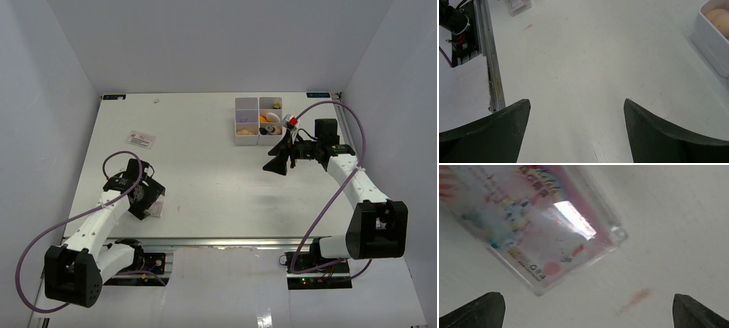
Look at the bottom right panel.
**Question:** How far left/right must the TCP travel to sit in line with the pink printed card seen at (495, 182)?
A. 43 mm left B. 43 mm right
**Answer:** A

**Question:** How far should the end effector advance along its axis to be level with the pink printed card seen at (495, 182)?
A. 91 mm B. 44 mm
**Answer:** B

